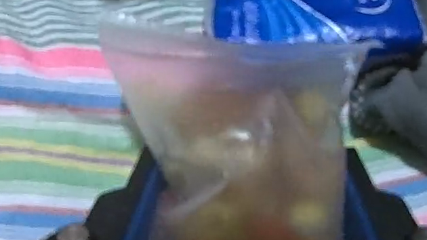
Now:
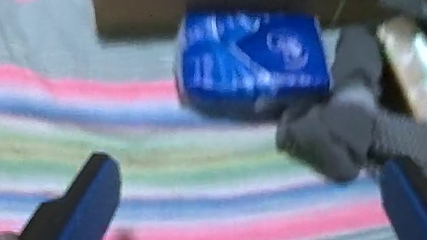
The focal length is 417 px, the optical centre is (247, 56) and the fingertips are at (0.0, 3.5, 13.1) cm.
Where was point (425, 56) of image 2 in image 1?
out of view
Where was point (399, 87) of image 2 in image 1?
out of view
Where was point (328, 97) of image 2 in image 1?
[421, 55]
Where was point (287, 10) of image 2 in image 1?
out of view
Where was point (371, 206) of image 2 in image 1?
out of view
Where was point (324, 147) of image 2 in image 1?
[424, 126]
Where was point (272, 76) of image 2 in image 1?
[342, 28]
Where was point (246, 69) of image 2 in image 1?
[305, 19]
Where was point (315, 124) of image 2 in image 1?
[410, 93]
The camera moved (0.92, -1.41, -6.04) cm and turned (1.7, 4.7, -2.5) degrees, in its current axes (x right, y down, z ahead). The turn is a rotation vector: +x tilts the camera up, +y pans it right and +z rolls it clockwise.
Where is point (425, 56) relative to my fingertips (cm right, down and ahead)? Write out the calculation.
In image 1: out of view, so can't triangulate
Estimated depth ≈ 20.5 cm
Right of the camera ≈ 9.4 cm
Down from the camera ≈ 0.0 cm
Offset = (right, down, depth) − fingertips = (9.4, 0.0, 20.5) − (0.0, 3.5, 13.1) = (9.4, -3.5, 7.4) cm
Between the fingers? no
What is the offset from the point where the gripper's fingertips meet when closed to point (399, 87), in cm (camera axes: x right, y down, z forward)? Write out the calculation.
In image 1: out of view, so can't triangulate
Estimated depth ≈ 21.1 cm
Right of the camera ≈ 8.1 cm
Down from the camera ≈ 1.6 cm
Offset = (right, down, depth) − fingertips = (8.1, 1.6, 21.1) − (0.0, 3.5, 13.1) = (8.1, -1.9, 8.0) cm
Between the fingers? no
